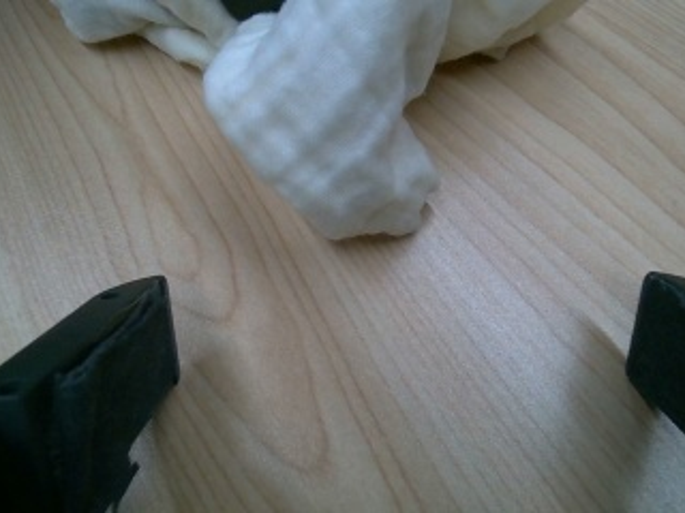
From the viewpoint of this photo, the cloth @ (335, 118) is 8.2 centimeters away.
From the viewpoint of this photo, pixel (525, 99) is 12.8 centimeters away.
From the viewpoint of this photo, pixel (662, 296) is 7.3 centimeters away.
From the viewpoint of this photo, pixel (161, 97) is 13.2 centimeters away.
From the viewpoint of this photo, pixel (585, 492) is 8.4 centimeters away.
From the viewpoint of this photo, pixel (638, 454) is 8.6 centimeters away.
